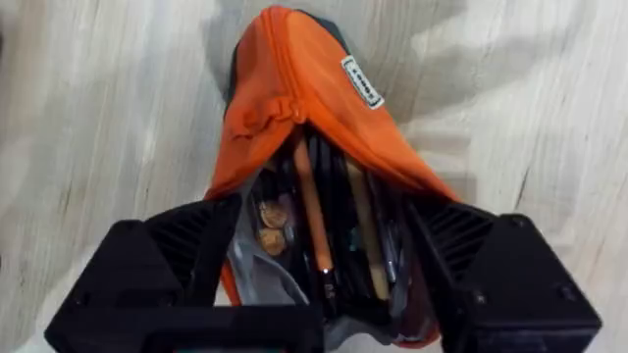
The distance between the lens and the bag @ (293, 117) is 0.186 metres.
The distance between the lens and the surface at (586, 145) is 0.257 metres.
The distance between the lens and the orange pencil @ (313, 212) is 0.217 metres.
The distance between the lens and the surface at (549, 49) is 0.254 metres.
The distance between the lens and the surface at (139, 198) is 0.280 metres.
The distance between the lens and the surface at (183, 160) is 0.276 metres.
